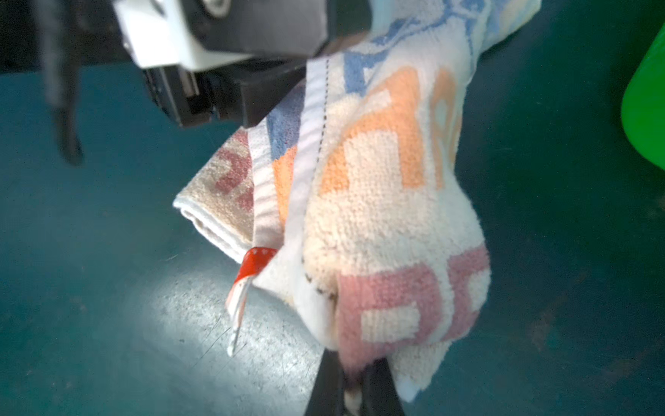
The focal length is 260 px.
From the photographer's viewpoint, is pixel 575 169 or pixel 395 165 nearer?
pixel 395 165

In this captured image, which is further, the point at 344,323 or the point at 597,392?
the point at 597,392

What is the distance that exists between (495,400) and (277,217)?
0.544 ft

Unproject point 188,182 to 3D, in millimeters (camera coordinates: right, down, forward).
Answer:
(-102, -17, 183)

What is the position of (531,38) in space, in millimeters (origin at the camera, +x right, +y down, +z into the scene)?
(133, -105, 162)

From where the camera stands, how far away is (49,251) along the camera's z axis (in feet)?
0.633

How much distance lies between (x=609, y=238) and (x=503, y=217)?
6.3 centimetres

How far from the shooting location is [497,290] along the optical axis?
6.22 inches

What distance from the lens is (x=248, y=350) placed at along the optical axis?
0.174m

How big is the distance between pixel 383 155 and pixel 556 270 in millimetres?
150

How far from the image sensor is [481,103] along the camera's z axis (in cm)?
16.4

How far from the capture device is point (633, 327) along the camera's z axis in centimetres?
14.9

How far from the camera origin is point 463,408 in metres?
0.158

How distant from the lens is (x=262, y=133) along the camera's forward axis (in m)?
0.149

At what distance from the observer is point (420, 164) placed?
3.29 inches

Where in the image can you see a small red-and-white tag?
(248,278)

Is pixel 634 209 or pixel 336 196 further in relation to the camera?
pixel 634 209

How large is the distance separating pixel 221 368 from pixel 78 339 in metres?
0.106
